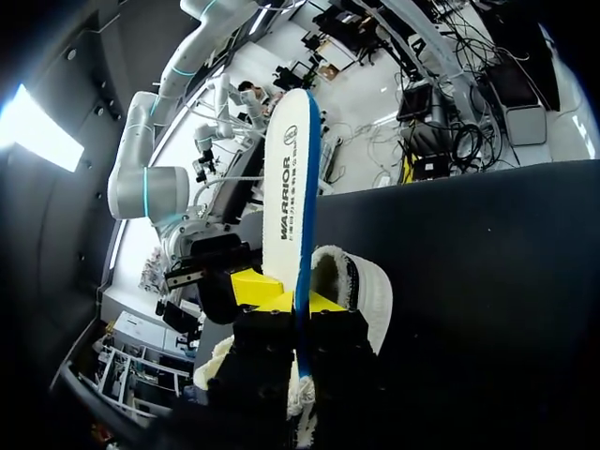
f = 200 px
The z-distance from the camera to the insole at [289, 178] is 0.4 ft.
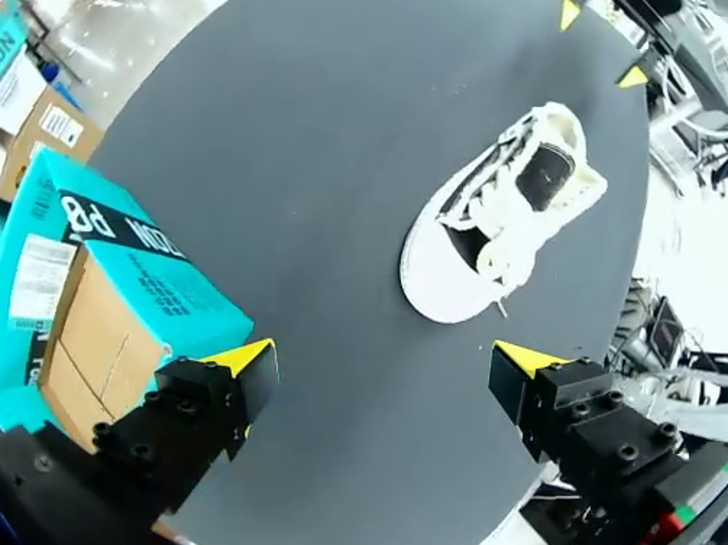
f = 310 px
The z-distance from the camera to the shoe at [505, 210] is 0.7 ft.
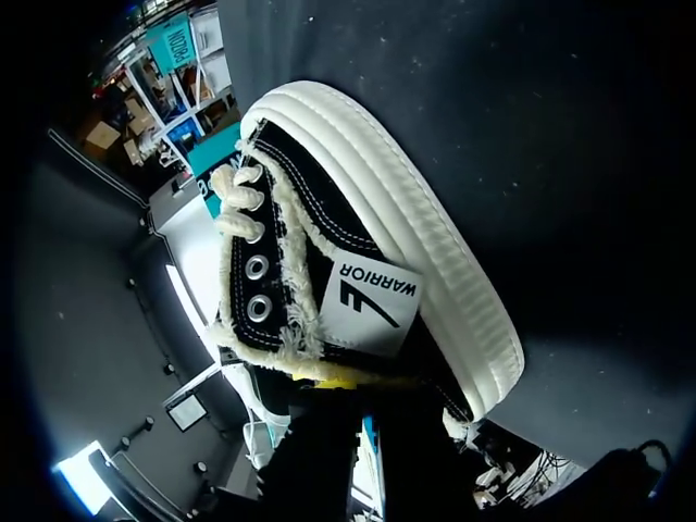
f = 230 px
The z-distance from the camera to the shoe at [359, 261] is 0.3 ft.
